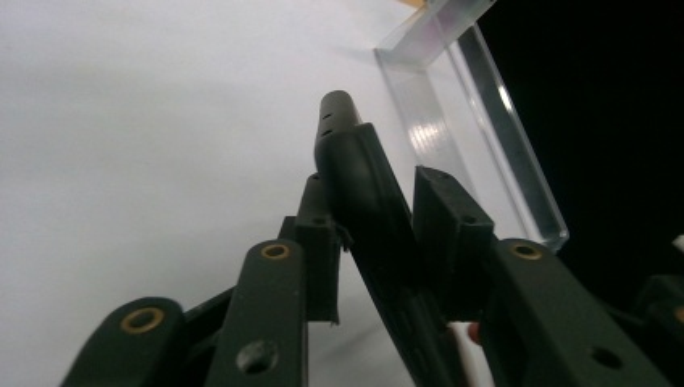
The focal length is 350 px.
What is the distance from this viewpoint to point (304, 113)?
0.880 feet

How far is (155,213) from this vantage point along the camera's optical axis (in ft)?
0.58

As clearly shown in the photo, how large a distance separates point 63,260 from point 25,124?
63 millimetres

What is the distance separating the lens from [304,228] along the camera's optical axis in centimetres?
8.1

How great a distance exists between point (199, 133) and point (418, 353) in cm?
17.3

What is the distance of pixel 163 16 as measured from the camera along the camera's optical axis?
0.708 ft

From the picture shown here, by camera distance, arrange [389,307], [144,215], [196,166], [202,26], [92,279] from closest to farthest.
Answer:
[389,307]
[92,279]
[144,215]
[196,166]
[202,26]

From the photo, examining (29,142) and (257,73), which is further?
(257,73)

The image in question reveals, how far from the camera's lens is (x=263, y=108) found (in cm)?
24.5

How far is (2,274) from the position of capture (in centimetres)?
13.3

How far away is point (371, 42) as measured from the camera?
0.37 metres

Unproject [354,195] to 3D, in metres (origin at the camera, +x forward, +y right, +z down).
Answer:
(0.090, 0.003, 0.001)

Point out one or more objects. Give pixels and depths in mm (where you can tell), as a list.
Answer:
- tray (492, 145)
- case (467, 133): 439 mm

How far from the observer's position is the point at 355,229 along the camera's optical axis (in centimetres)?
9.1

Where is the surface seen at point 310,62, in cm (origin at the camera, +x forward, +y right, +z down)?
(29.4, -2.7, -11.1)

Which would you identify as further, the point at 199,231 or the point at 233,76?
the point at 233,76

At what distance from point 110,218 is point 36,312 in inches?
1.77

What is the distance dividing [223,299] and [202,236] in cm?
12.4
